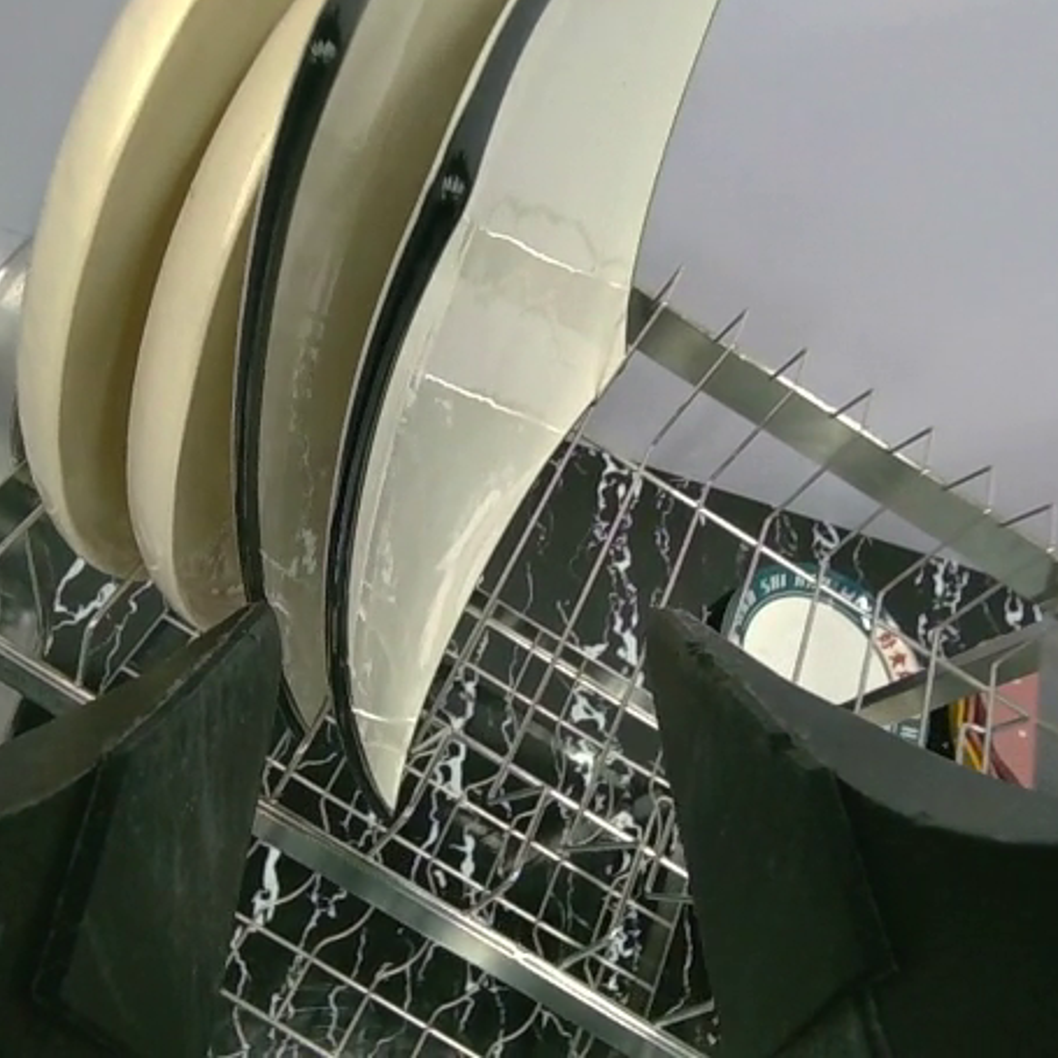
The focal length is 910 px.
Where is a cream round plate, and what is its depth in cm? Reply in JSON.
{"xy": [187, 361], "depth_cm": 16.2}
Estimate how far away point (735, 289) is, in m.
0.628
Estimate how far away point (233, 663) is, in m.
0.113
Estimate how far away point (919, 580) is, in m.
0.865
